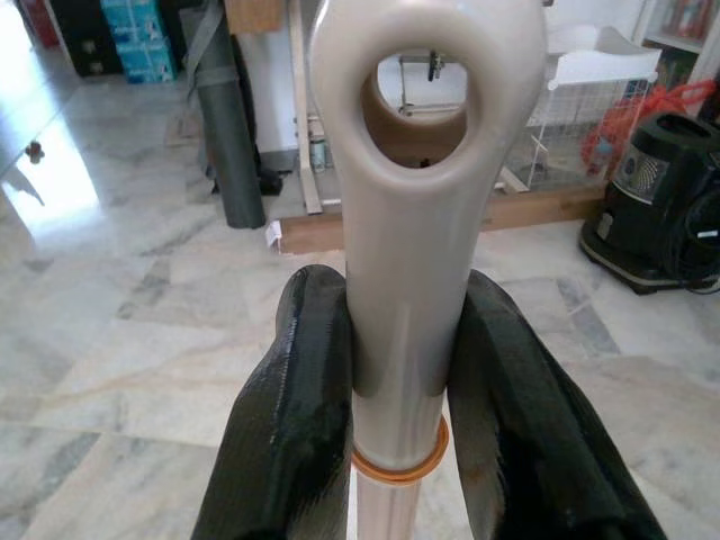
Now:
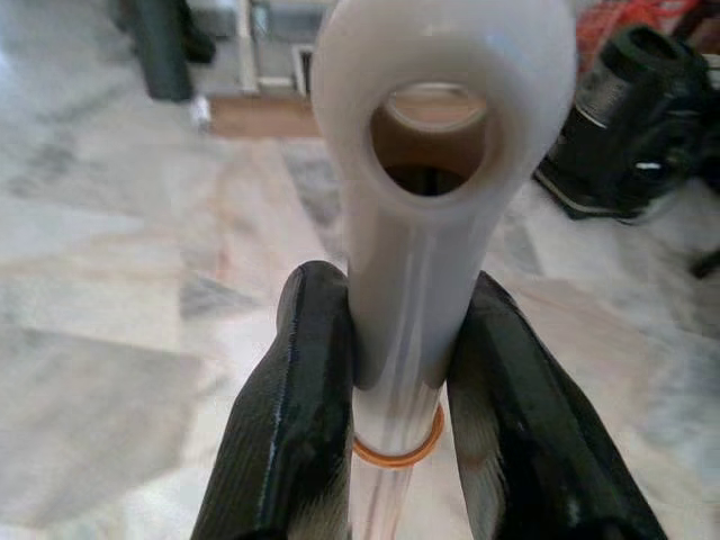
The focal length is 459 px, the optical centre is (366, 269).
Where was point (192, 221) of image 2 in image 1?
[272, 328]
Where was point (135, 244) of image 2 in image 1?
[223, 353]
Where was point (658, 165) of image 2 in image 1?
[716, 232]
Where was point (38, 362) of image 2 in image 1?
[141, 468]
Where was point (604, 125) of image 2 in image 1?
[651, 202]
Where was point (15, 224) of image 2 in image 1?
[122, 343]
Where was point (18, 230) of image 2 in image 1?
[125, 348]
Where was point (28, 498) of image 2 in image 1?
out of view
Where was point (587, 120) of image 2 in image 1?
[633, 200]
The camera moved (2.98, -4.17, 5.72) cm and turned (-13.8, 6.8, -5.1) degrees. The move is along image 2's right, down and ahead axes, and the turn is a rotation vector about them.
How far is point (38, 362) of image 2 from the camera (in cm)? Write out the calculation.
In image 1: (141, 468)
Lens distortion: small
With the camera's turn undone = (141, 468) rotated by (13.8, -6.8, 5.1) degrees = (75, 333)
Parallax in x = 75 − 38 = 37 px
Pixels from centre = 75 − 366 = -291 px
Depth = (focal length × move right − pixels from centre × move ahead) / parallax = (459 × 2.98 − (-291) × 5.72) / 37 = (1367.82 − (-1664.52)) / 37 = 3032.34 / 37 = 82.0 cm
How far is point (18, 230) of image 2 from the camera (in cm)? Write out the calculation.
In image 1: (125, 348)
Lens distortion: small
With the camera's turn undone = (125, 348) rotated by (13.8, -6.8, 5.1) degrees = (51, 213)
Parallax in x = 51 − 18 = 33 px
Pixels from centre = 51 − 366 = -315 px
Depth = (focal length × move right − pixels from centre × move ahead) / parallax = (459 × 2.98 − (-315) × 5.72) / 33 = (1367.82 − (-1801.8)) / 33 = 3169.62 / 33 = 96.0 cm
